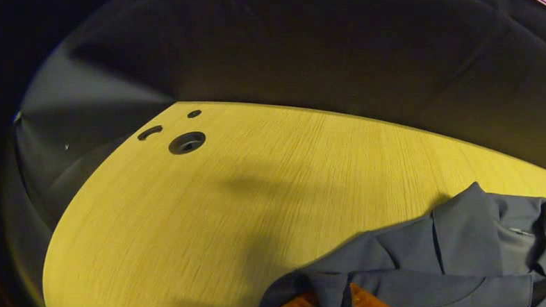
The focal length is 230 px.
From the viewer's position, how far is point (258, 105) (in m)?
0.358

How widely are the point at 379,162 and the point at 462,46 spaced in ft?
0.650

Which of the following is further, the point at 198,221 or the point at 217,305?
the point at 198,221

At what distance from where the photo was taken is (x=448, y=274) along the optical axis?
11.3cm

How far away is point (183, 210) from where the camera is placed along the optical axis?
0.200 m

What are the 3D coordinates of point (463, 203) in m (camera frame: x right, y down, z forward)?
(0.188, 0.050, 0.156)

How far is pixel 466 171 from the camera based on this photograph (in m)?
0.212

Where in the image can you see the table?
(183, 229)

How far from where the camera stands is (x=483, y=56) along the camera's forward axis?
151mm

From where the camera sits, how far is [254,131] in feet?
0.963

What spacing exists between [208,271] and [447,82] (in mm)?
347

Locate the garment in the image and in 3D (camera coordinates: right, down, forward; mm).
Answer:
(468, 285), at (155, 119, 97)

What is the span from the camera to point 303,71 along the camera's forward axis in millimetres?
285

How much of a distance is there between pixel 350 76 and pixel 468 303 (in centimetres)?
31.6

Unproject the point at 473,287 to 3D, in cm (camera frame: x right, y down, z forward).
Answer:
(15.9, 12.2, 9.3)

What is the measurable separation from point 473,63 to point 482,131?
14.4 cm

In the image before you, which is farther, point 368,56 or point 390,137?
point 390,137

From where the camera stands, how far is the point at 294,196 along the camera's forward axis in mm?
201

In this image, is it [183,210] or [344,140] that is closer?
[183,210]
